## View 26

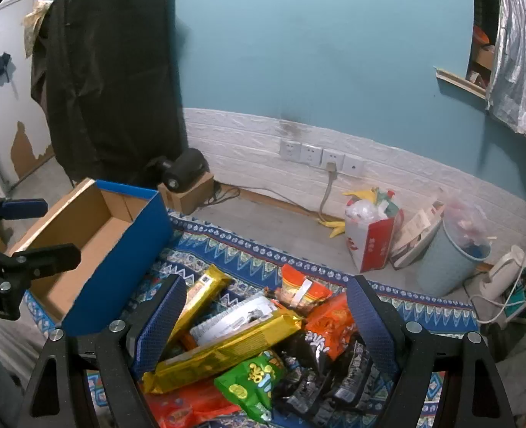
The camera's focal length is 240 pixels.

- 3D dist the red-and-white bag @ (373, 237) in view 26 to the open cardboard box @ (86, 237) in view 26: 32.6 inches
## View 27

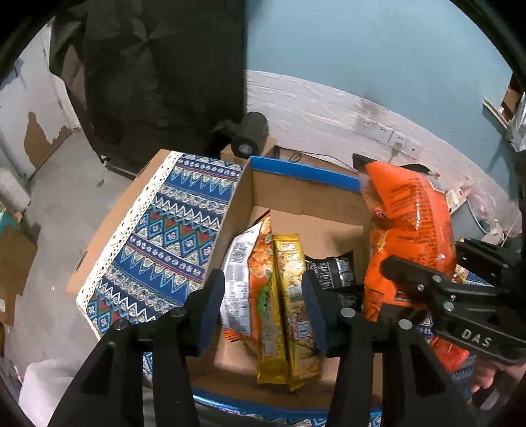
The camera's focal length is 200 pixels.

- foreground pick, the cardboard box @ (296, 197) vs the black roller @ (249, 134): the cardboard box
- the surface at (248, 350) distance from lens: 9.1 inches
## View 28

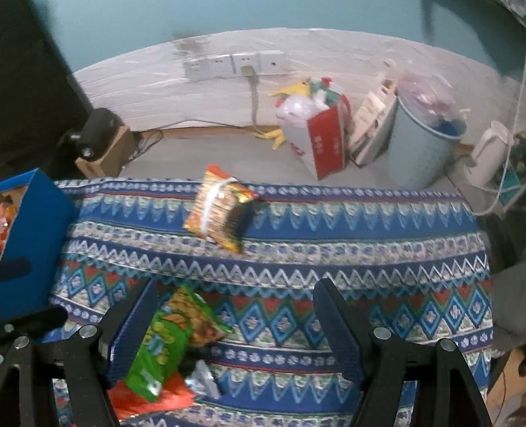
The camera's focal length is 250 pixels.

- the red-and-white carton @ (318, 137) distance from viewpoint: 25.5 inches
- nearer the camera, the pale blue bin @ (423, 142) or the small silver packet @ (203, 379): the small silver packet
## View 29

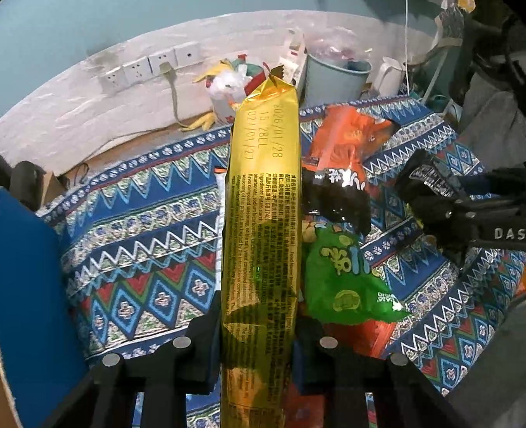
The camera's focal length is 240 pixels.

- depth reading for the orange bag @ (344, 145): 8.4 inches
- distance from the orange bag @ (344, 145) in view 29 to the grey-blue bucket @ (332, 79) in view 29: 24.3 inches
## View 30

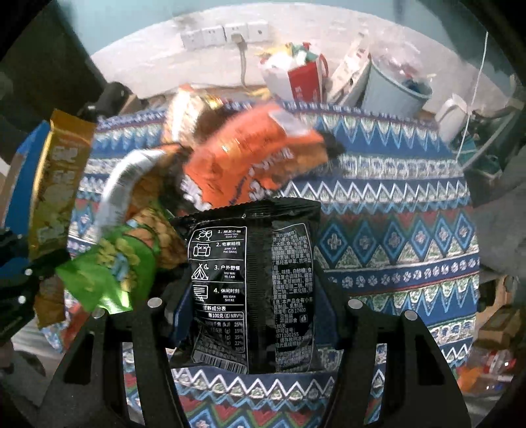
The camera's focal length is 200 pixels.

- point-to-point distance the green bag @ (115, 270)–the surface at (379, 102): 30.1 inches
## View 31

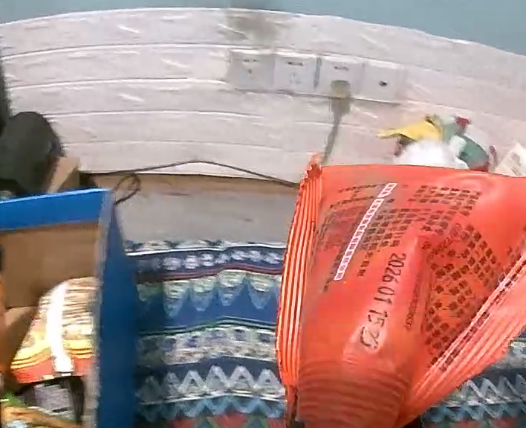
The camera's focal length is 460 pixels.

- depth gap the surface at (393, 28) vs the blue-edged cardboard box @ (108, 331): 21.3 inches
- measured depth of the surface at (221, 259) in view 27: 8.9 inches
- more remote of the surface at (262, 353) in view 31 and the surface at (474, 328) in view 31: the surface at (262, 353) in view 31
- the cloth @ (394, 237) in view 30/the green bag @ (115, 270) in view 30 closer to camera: the green bag
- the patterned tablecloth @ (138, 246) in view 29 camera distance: 8.3 inches
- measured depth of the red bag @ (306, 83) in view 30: 19.9 inches
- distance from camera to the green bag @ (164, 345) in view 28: 7.6 inches
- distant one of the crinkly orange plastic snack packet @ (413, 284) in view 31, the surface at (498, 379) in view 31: the surface at (498, 379) in view 31
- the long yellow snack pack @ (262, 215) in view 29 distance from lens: 3.5 inches
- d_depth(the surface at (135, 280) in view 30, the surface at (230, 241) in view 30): 1.3 inches
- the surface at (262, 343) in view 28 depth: 10.0 inches
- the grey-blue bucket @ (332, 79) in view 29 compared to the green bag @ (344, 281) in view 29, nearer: the green bag
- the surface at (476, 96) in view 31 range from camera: 33.2 inches
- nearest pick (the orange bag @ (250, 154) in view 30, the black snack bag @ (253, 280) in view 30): the black snack bag
